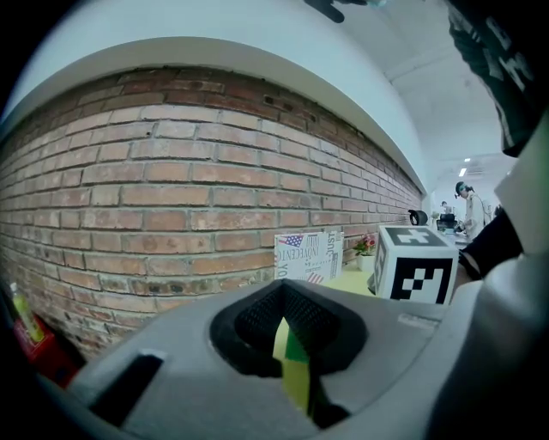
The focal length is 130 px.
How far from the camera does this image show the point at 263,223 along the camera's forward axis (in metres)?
0.366

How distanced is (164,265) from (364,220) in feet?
2.740

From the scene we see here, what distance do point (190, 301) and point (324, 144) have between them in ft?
2.305

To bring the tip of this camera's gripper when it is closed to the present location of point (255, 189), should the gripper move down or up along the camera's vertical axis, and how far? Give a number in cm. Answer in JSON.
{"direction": "up", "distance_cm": 13.3}

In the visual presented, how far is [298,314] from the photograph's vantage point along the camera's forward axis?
0.268 feet

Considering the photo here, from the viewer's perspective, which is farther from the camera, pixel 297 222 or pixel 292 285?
pixel 297 222

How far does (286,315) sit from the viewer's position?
0.095 metres

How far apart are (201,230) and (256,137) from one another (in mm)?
306

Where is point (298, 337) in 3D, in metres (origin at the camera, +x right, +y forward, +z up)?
(0.015, 0.080, -0.094)

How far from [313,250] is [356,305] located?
337 millimetres

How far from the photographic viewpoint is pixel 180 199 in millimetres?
269

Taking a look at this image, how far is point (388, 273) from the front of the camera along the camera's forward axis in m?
0.077

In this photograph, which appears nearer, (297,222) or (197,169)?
(197,169)

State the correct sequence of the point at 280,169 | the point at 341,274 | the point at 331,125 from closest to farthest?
the point at 280,169 → the point at 341,274 → the point at 331,125

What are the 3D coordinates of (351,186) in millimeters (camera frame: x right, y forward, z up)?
(339, 550, 145)

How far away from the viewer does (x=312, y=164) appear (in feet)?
1.453

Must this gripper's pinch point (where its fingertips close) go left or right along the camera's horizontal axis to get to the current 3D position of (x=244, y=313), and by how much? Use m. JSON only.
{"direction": "left", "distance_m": 0.027}

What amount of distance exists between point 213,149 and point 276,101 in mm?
295

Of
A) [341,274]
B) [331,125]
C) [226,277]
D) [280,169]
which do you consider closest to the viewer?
[226,277]

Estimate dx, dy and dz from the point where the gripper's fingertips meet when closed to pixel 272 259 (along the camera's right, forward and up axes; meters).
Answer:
(-0.027, 0.270, -0.071)

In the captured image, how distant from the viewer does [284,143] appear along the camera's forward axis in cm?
39.0

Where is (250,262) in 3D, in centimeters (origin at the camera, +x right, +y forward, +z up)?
(-7.8, 35.1, -12.7)

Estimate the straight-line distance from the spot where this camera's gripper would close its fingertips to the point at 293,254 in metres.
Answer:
0.262

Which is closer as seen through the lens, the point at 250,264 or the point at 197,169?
the point at 197,169

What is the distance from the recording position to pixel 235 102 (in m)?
0.311

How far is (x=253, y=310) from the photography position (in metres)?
0.069

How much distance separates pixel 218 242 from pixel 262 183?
20.3 cm
